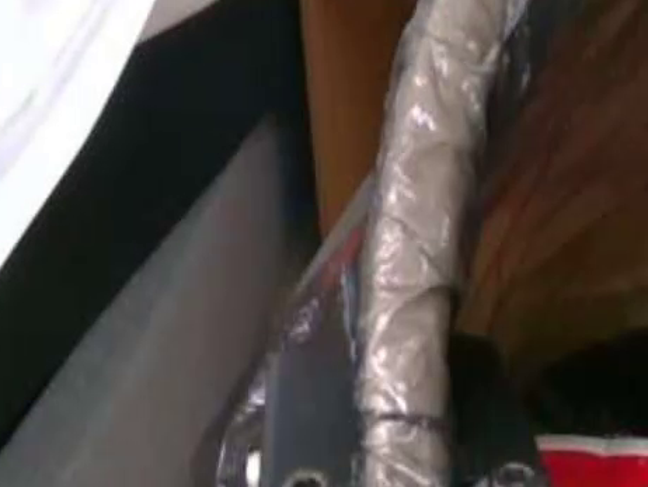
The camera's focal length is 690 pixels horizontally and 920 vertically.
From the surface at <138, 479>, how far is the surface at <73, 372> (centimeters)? 9.7cm
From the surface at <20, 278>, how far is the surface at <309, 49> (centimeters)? 30.0cm
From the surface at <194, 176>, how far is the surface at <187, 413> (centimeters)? 14.0cm
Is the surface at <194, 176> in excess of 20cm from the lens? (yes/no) yes
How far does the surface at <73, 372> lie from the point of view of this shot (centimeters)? 41.5cm
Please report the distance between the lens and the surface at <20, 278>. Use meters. 0.366m
